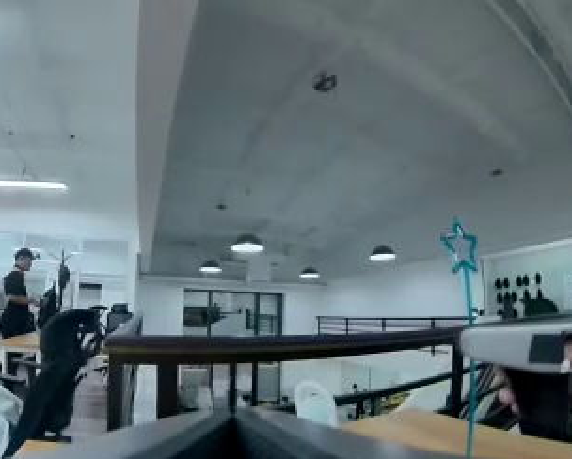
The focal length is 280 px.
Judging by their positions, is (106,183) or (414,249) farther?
(414,249)

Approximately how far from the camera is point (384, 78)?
308.8cm

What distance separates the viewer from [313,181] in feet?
17.932

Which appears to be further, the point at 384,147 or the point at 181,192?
the point at 181,192

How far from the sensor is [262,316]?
7.175m

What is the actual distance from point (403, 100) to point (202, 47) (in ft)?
8.007

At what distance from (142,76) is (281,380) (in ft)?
24.683

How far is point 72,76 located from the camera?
2575 millimetres

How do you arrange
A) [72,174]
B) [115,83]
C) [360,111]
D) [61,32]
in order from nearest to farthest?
[61,32]
[115,83]
[360,111]
[72,174]

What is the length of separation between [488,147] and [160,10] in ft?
17.060

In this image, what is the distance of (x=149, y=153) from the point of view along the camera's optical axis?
183.8 cm

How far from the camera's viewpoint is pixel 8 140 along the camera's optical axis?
3175mm

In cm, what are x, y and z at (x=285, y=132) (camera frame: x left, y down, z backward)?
(-0.7, -137.6, -400.6)

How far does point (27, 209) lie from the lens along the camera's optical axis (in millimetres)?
3888

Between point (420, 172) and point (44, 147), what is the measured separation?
6.622 m

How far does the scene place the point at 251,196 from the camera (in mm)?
5913

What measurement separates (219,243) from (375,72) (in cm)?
532.0

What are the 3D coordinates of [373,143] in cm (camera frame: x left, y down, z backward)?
(-135.7, -132.5, -437.6)

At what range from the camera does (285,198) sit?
611.2cm

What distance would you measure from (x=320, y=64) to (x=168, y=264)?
555.3 cm

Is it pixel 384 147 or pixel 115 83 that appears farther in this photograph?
pixel 384 147

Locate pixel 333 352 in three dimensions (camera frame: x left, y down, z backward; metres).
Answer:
(-0.179, 0.429, -0.946)

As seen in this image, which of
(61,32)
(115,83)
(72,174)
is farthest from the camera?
(72,174)
